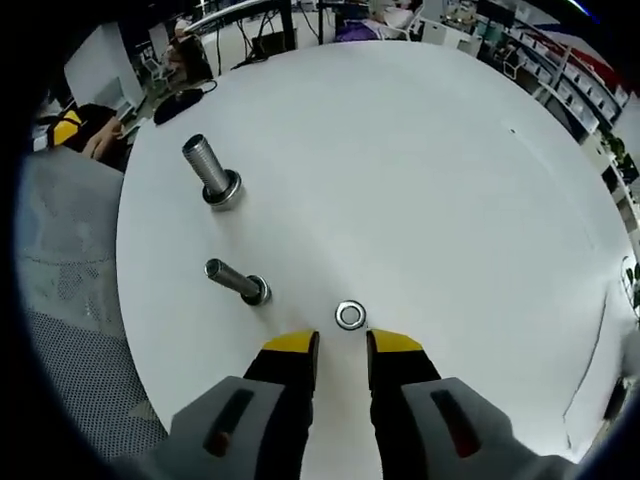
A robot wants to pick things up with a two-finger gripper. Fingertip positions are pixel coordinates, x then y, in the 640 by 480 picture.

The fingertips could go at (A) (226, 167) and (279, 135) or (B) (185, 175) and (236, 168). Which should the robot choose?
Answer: B

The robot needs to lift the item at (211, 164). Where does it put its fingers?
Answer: [[193, 183], [227, 159]]

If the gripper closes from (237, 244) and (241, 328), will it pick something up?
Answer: Yes

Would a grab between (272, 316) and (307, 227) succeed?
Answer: No

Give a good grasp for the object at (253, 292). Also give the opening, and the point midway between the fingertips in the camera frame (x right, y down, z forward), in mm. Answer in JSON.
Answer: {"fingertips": [[223, 309], [258, 256]], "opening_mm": 36, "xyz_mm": [-49, 23, 104]}

